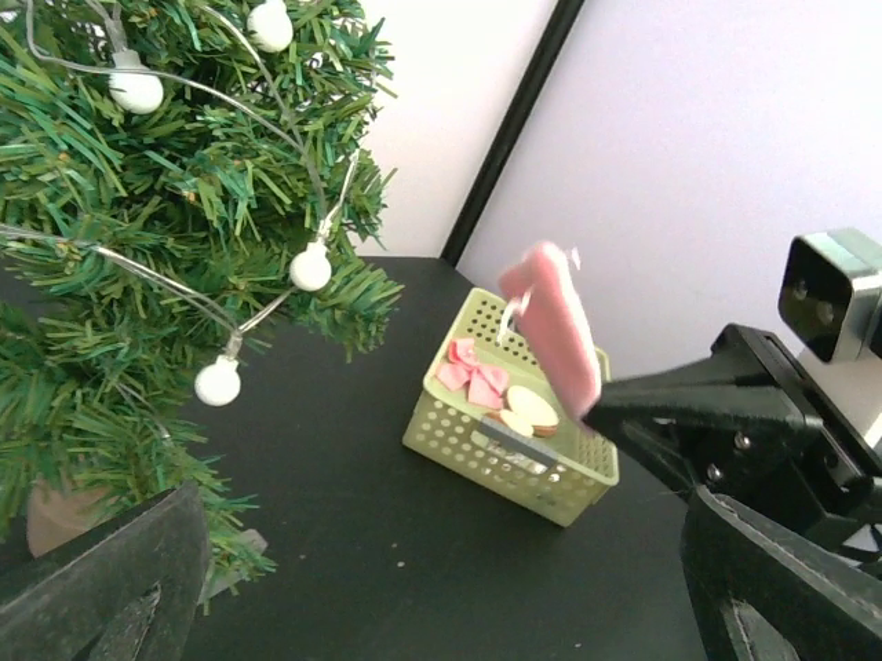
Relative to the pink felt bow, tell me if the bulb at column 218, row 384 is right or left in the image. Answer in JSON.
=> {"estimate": "left"}
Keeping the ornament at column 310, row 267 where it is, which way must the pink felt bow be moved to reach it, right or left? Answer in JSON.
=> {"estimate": "left"}
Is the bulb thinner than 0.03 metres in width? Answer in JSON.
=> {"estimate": true}
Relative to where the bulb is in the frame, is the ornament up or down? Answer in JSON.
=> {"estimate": "up"}
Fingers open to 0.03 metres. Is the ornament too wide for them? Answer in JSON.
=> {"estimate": false}
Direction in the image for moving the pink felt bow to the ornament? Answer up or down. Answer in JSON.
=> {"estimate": "up"}
